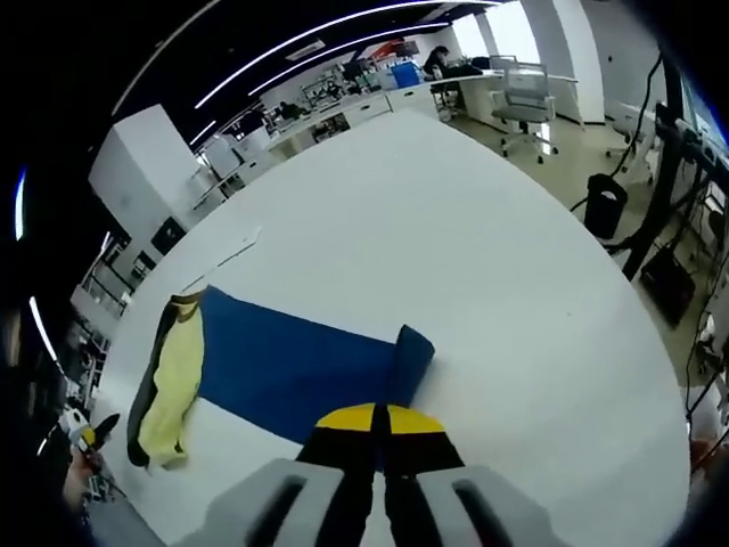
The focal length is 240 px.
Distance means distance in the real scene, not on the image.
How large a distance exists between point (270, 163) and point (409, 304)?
2.28 metres

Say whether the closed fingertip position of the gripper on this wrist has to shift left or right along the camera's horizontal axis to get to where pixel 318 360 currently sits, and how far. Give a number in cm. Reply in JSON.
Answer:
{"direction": "left", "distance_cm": 6.3}

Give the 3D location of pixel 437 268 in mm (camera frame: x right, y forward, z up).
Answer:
(57, 219, 23)

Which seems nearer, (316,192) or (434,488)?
(434,488)

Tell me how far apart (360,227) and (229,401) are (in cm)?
26.8

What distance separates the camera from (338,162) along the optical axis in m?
0.53

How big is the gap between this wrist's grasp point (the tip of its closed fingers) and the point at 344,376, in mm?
68

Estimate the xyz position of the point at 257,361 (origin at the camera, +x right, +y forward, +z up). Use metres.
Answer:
(-0.126, 0.226, -0.073)

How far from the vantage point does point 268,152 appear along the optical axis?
1760mm

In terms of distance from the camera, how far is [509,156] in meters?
1.65

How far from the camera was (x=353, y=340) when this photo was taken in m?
0.20

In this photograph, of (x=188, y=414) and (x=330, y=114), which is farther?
(x=330, y=114)

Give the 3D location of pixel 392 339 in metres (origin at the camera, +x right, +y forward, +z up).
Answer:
(0.013, 0.193, -0.037)

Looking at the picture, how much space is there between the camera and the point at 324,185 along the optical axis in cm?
46.2

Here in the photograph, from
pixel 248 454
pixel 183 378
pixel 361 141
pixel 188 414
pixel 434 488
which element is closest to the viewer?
pixel 434 488

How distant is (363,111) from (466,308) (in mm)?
2150

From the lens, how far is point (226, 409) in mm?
205

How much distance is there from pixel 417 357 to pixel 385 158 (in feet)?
1.40

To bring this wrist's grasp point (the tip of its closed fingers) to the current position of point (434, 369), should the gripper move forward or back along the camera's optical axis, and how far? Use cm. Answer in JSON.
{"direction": "forward", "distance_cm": 3.7}

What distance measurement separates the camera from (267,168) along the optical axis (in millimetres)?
1862

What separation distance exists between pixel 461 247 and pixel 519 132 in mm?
2455

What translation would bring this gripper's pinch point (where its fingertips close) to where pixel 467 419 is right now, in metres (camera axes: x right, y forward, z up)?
(0.048, 0.007, -0.028)

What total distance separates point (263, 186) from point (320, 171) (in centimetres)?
32.3

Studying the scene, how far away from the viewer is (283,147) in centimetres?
207.0

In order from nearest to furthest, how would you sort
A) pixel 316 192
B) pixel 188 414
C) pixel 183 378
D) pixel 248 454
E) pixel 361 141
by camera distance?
pixel 248 454 → pixel 188 414 → pixel 183 378 → pixel 316 192 → pixel 361 141

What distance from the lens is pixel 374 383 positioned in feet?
0.56

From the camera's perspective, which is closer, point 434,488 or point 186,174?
point 434,488
